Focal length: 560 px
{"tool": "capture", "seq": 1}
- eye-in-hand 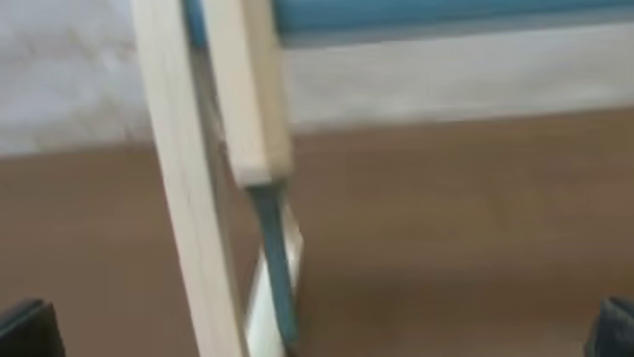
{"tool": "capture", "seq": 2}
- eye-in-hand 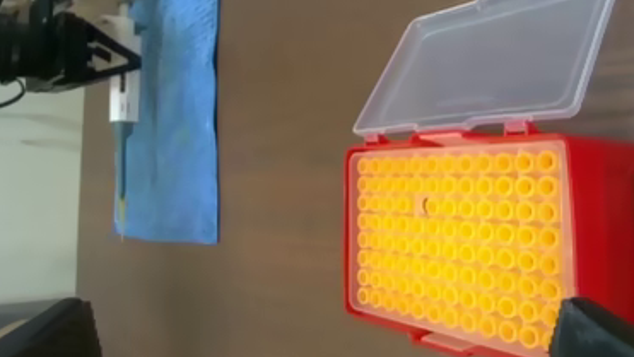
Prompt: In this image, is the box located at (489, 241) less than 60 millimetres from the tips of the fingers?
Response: no

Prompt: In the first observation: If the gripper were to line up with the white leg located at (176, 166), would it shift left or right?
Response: left

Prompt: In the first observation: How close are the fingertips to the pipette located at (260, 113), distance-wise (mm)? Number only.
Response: 111

